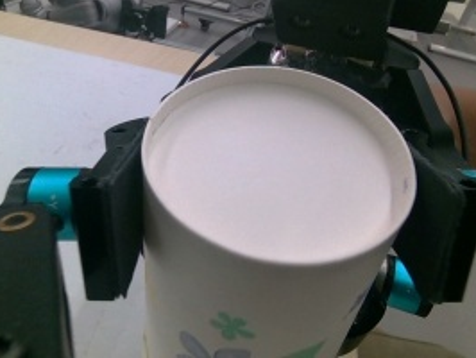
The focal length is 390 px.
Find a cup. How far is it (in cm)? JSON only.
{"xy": [276, 197], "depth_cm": 8.1}
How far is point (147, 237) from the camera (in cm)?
8.9
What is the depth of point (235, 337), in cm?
8.2
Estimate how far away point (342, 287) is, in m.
0.075
